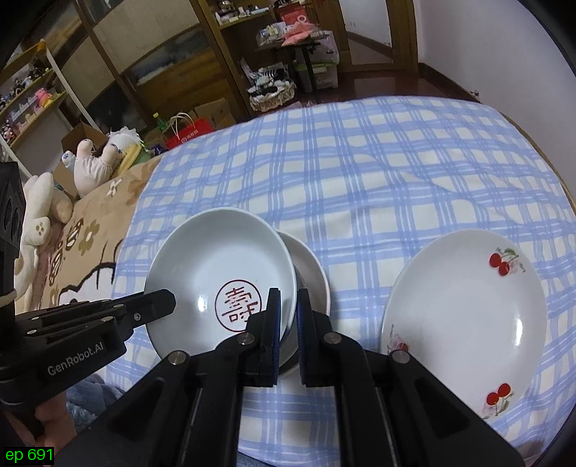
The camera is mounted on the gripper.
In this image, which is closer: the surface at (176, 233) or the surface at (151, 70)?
That would be the surface at (176, 233).

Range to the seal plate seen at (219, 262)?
About 16.7 centimetres.

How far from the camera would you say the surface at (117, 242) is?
It's 36.0 centimetres away.

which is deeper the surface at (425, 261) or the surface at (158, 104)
Looks like the surface at (158, 104).

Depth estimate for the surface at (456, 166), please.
Roughly 23.1 centimetres.

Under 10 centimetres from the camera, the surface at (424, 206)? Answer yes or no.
no

